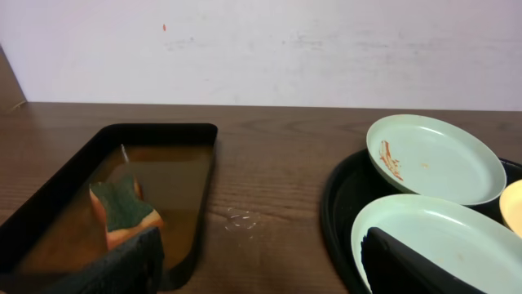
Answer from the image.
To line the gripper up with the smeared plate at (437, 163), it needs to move 26.0 centimeters to the right.
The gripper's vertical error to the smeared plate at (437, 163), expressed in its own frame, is 12.2 centimeters down.
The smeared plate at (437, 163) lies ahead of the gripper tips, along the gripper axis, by 27.1 centimeters.
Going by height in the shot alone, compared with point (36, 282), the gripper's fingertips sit higher.
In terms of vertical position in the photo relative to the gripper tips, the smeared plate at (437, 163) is further up.
